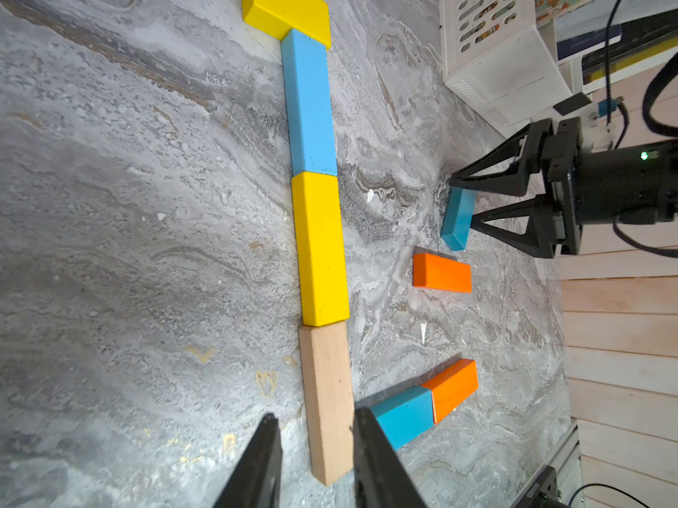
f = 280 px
- Which is closer to where the photo was taken from, the point at (68, 311) or the point at (313, 219)?
- It's the point at (68, 311).
